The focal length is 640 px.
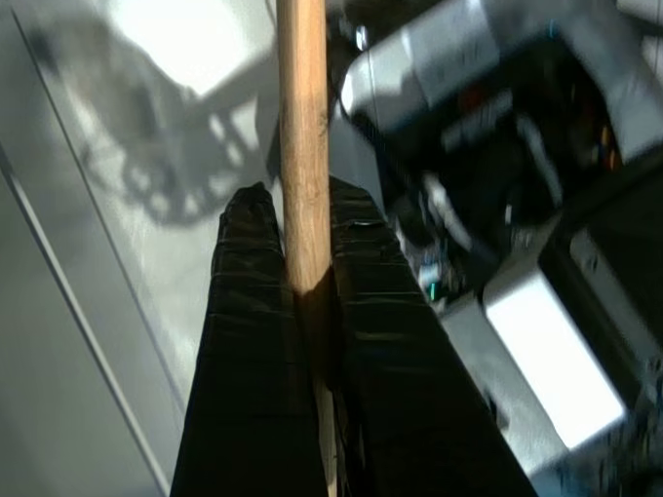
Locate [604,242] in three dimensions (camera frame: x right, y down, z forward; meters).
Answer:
(0.198, -0.005, 0.495)

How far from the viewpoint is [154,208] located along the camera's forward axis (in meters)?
0.983

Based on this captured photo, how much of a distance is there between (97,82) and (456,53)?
46.6 cm

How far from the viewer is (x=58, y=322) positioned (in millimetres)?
496

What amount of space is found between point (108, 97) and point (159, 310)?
389 mm

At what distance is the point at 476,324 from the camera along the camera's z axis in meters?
0.497

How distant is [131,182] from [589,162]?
2.170ft

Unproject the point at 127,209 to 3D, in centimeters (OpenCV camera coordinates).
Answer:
(-32.8, -6.4, 97.1)

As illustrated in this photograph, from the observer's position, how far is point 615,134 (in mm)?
896

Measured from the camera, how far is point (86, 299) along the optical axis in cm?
61.4

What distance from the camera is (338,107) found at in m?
0.741

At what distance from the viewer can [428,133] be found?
79.6 centimetres

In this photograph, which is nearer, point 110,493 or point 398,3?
point 110,493

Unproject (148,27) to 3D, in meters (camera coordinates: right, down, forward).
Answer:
(-0.243, -0.293, 0.804)

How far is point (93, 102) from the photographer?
2.740 feet

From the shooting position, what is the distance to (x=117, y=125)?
857 millimetres

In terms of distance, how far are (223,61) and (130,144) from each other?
0.586 feet

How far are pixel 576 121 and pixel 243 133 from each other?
464 mm

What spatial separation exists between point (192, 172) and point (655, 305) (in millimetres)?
681

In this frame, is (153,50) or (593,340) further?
(153,50)

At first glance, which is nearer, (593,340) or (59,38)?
(593,340)
